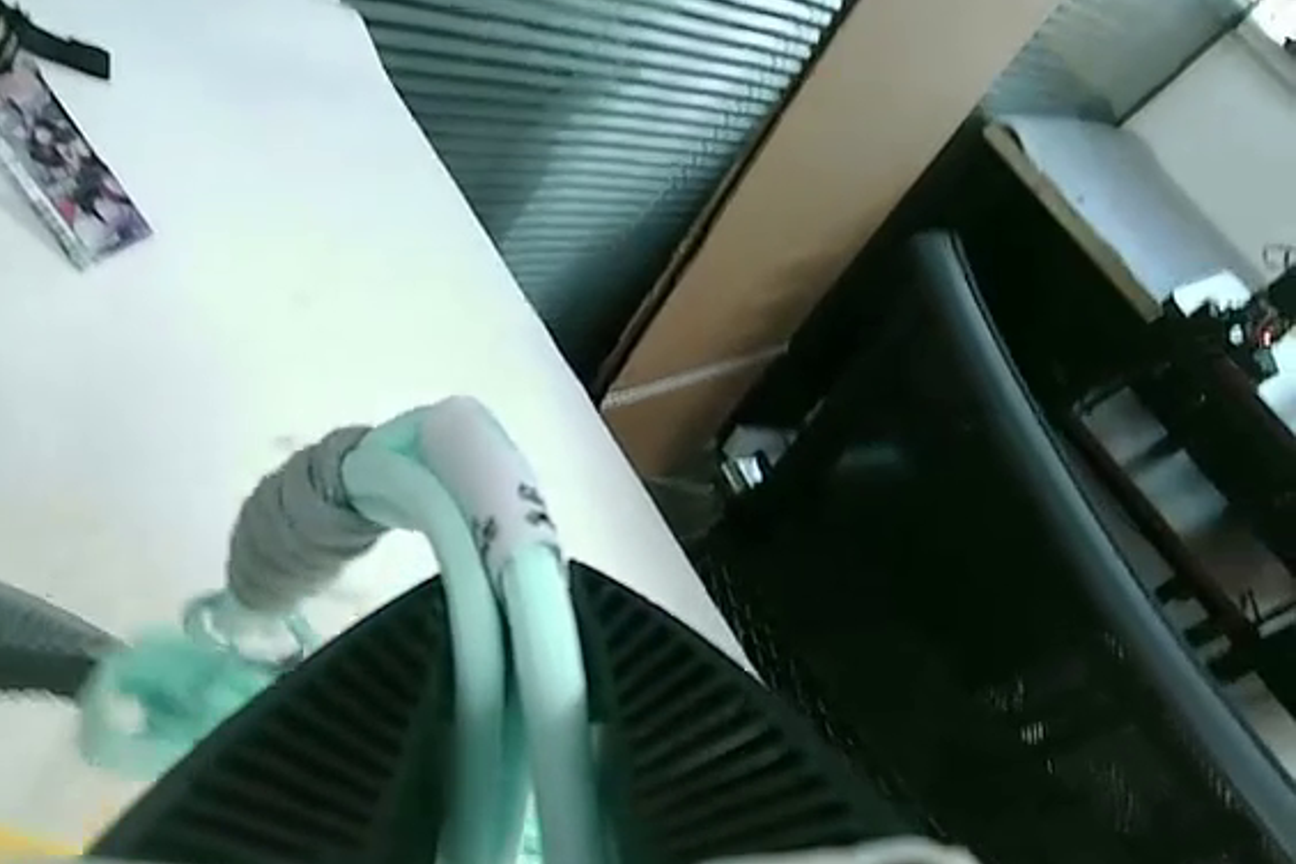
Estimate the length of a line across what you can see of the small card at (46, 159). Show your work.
Physical span ≈ 4.2 cm
Edges: (16, 182), (81, 134)
Apparent span = √((81 − 16)² + (182 − 134)²) = 81 px
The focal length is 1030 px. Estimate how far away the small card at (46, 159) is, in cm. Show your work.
Depth = focal length × physical span ÷ apparent span = 1030 × 4.2 ÷ 81 = 53.4 cm
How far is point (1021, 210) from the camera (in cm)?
143.4
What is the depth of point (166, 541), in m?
0.448
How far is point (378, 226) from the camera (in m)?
0.634
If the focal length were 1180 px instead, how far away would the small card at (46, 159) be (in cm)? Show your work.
Depth = focal length × physical span ÷ apparent span = 1180 × 4.2 ÷ 81 = 61.2 cm
